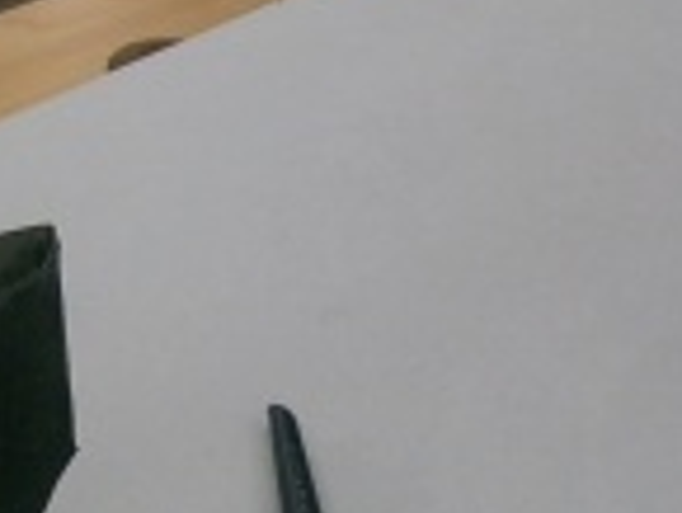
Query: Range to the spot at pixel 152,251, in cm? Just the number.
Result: 30.8
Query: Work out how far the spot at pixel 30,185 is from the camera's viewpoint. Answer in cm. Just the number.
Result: 32.8
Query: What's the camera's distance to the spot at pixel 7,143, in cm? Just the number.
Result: 34.6
